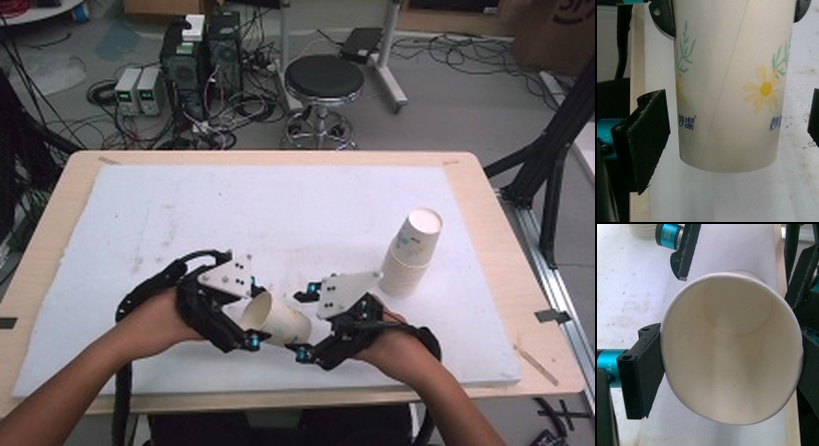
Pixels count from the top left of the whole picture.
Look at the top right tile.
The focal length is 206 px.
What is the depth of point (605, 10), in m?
1.17
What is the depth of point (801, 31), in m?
0.31
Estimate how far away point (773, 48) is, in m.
0.09
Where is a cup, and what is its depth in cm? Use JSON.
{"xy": [730, 94], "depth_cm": 9.4}
